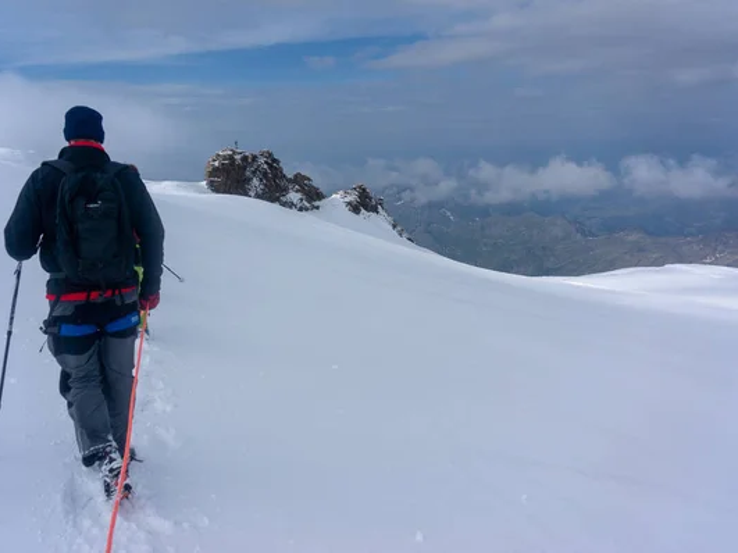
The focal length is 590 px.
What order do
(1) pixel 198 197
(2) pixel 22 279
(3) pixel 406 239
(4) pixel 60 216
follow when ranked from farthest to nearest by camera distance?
(3) pixel 406 239 > (1) pixel 198 197 > (2) pixel 22 279 > (4) pixel 60 216

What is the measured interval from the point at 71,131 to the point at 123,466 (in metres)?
2.38

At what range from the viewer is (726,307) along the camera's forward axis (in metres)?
21.9

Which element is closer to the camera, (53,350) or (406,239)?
(53,350)

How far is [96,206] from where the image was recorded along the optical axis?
402cm

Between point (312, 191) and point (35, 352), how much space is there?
149 feet

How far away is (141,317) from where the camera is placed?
4700 mm

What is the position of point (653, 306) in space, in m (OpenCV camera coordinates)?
(9.38, 0.98, 19.32)

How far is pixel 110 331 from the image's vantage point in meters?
4.35

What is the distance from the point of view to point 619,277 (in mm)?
42638

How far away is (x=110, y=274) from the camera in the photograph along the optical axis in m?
4.19

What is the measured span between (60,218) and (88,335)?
2.79 feet

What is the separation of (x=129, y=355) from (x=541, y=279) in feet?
75.3

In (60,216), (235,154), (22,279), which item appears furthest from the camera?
(235,154)

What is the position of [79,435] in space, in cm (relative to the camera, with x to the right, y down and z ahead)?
(-216, 119, 444)

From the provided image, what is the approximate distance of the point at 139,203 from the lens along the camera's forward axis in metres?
4.27

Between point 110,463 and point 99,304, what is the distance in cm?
117

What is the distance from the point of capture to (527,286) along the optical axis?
19386 millimetres

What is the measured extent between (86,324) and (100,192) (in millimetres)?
946

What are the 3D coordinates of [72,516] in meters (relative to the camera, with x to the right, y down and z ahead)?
(-2.02, 1.64, 4.06)

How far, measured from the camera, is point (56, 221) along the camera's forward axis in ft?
13.4

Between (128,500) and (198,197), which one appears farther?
(198,197)
